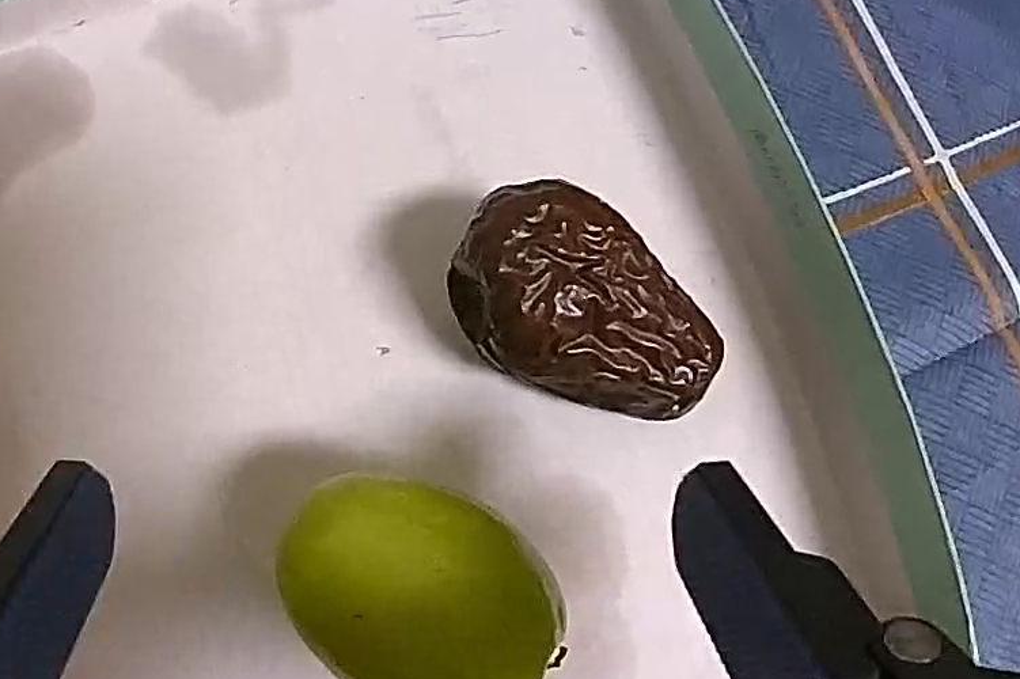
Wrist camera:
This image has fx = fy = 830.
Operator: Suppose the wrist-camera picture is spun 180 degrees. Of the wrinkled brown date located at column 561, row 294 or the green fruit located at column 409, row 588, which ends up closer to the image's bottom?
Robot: the wrinkled brown date
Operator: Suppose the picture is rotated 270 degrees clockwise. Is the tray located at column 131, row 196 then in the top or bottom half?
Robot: bottom
